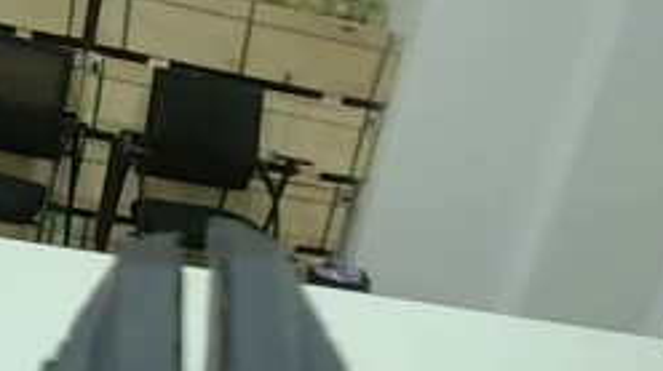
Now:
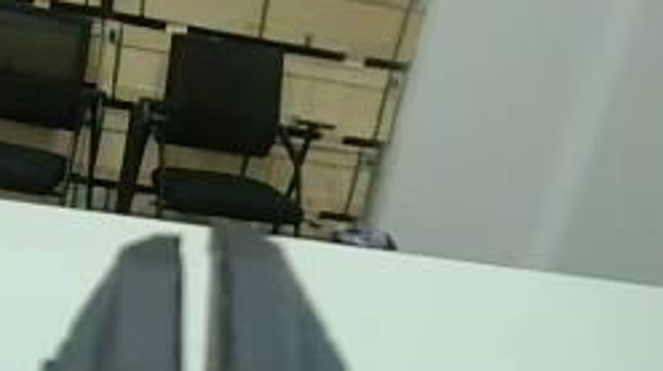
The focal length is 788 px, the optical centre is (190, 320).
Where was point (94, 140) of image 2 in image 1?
[74, 170]
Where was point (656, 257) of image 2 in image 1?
[624, 298]
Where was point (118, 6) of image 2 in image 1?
[101, 39]
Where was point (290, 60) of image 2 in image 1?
[269, 96]
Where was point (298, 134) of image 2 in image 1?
[276, 169]
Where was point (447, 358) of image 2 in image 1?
out of view
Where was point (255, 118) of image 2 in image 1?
[234, 153]
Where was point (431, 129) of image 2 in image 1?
[407, 168]
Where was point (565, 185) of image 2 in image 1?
[536, 226]
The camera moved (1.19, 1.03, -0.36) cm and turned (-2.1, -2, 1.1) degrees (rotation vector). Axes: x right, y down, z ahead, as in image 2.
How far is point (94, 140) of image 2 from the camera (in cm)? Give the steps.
Match in image 1: (74, 170)
Lens distortion: small
With the camera's turn undone = (74, 170) rotated by (2.1, 2, -1.1) degrees = (98, 143)
Shift in x = 98 - 94 = 4 px, too small to triangulate
Depth ≈ 287.3 cm
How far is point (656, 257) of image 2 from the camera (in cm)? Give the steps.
Match in image 1: (624, 298)
Lens distortion: small
With the camera's turn undone = (624, 298) rotated by (2.1, 2, -1.1) degrees = (661, 260)
Shift in x = 661 - 656 = 5 px, too small to triangulate
Depth ≈ 259.5 cm
